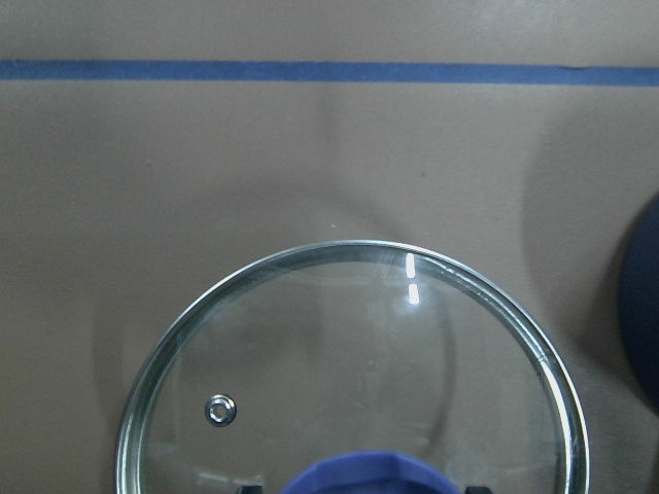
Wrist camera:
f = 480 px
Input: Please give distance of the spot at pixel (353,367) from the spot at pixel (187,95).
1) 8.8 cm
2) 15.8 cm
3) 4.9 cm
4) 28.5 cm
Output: 2)
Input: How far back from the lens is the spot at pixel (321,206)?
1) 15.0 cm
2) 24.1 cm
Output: 2)
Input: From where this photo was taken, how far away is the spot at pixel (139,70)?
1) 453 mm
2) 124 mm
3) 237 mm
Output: 3)
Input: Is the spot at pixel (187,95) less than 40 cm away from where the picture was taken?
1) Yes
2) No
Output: 1)
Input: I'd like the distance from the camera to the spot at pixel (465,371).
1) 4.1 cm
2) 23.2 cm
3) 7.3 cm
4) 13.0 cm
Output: 2)
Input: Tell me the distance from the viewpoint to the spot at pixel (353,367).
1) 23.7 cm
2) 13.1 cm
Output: 1)
